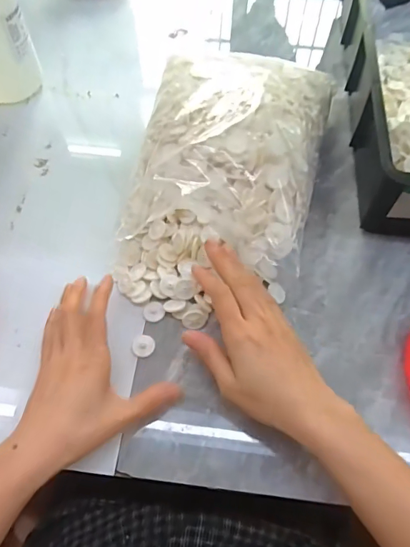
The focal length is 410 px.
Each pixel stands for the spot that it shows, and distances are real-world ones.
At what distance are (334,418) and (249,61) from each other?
393 mm

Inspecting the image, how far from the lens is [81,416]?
32.8cm

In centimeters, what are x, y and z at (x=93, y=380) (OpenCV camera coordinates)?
(-9.3, 8.9, 34.1)

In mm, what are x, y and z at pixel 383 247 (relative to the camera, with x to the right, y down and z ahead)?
(199, -29, 461)

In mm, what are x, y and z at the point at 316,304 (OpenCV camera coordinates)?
(115, 32, 423)

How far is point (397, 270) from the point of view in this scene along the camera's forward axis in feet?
1.463

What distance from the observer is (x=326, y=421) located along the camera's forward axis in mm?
305

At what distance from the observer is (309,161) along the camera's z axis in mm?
437

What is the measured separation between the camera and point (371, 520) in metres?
0.280

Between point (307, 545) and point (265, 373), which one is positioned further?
point (307, 545)

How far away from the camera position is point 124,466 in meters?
0.346

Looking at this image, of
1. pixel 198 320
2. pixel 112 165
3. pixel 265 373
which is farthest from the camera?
pixel 112 165

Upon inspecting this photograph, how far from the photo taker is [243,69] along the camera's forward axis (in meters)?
0.456

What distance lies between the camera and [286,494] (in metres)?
0.338

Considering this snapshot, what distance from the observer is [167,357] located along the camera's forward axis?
39.7 centimetres

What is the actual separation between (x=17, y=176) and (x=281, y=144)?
314 mm

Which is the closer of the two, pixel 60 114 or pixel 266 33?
pixel 60 114

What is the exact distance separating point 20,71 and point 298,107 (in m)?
0.364

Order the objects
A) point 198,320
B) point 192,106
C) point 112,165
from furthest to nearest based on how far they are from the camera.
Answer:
point 112,165
point 192,106
point 198,320

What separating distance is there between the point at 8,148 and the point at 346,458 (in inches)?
19.86

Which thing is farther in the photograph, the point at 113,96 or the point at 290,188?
the point at 113,96

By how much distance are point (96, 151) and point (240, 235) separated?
0.244 metres

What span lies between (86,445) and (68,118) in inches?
16.43
